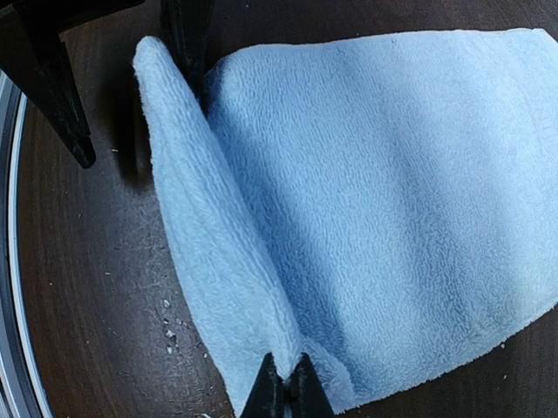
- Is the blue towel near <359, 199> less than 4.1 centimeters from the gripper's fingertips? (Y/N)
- N.
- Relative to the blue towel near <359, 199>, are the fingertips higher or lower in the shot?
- Lower.
